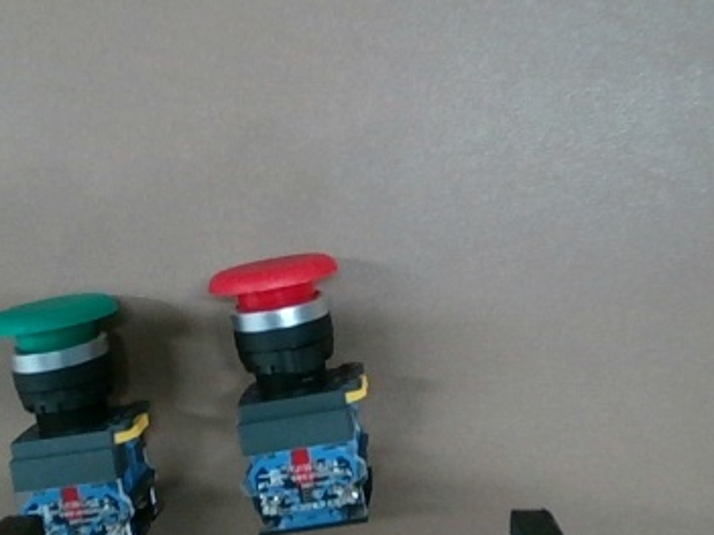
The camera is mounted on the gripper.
If this photo were mirrored left to right, would the green-capped button @ (66, 320) end up on the right half?

yes

A puck slides from the green-capped button @ (66, 320) horizontally toward the right border of the image. Will it go over the image's central vertical line?

yes

